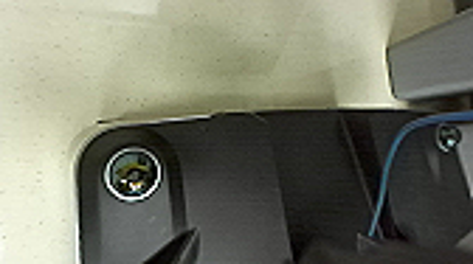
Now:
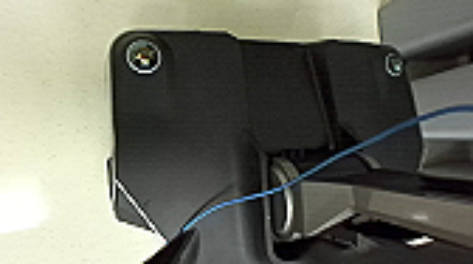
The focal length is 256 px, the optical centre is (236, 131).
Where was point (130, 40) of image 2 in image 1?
[112, 151]
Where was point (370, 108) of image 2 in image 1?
[426, 198]
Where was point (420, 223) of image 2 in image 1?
out of view
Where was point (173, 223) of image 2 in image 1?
out of view
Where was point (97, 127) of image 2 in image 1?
[59, 223]
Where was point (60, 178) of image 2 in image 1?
out of view
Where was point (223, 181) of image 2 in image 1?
out of view
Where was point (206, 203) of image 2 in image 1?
out of view
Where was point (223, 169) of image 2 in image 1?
out of view
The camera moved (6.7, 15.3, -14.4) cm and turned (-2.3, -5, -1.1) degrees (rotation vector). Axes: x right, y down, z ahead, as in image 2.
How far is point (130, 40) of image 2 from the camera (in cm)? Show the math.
Match in image 1: (112, 151)
Lens distortion: small
Corrected for the turn = (112, 151) rotated by (2.3, 5, 1.1) degrees = (139, 138)
Shift in y = 138 - 40 = 98 px
Pixels from centre = 138 - 131 = 7 px
Depth = (focal length · move down - pixels from centre · move ahead) / shift = (256 · 15.3 - 7 · (-14.4)) / 98 = (3916.8 - (-100.8)) / 98 = 4017.6 / 98 = 41.0 cm
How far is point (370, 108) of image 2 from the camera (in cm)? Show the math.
Match in image 1: (426, 198)
Lens distortion: small
Corrected for the turn = (426, 198) rotated by (2.3, 5, 1.1) degrees = (460, 196)
Shift in x = 460 - 370 = 90 px
Pixels from centre = 460 - 236 = 224 px
Depth = (focal length · move right - pixels from centre · move ahead) / shift = (256 · 6.7 - 224 · (-14.4)) / 90 = (1715.2 - (-3225.6)) / 90 = 4940.8 / 90 = 54.9 cm
